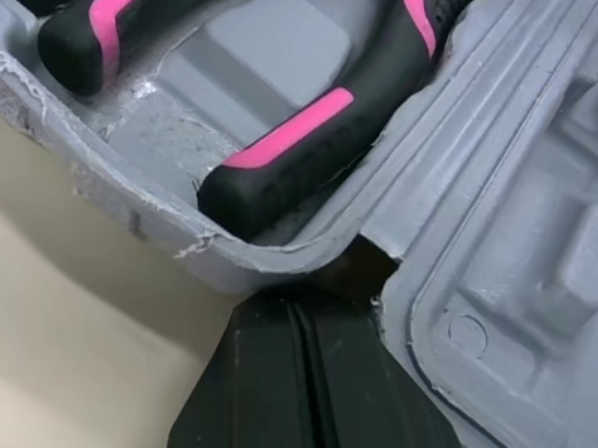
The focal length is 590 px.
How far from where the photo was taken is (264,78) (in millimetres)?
110

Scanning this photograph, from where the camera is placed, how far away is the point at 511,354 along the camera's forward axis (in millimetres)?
105

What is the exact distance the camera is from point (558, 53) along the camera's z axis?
12.5cm

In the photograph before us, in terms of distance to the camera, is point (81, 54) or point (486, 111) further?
point (486, 111)

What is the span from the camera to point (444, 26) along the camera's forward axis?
0.120 meters

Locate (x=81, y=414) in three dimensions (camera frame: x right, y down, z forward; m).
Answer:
(-0.036, 0.032, 0.093)

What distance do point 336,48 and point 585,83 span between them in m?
0.055

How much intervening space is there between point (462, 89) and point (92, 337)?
7.9 centimetres

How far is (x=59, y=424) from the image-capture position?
0.301 ft

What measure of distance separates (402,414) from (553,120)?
0.092 m

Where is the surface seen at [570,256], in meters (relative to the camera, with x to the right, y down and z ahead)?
(0.049, 0.006, 0.111)

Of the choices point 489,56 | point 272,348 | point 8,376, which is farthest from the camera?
point 489,56

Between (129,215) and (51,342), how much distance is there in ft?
0.097

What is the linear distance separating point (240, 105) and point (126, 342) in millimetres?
48

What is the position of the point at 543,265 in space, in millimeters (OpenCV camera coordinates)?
(44, 8, 112)

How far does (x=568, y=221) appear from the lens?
0.397 feet

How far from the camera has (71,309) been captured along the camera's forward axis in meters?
0.100

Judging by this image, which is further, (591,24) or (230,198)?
(591,24)

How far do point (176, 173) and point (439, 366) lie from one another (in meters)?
0.052

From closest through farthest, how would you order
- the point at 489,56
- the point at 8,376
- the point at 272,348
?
the point at 272,348 → the point at 8,376 → the point at 489,56

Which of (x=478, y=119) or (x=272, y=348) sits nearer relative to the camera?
(x=272, y=348)

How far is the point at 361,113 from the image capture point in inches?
3.92

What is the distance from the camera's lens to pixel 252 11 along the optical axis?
0.382 ft
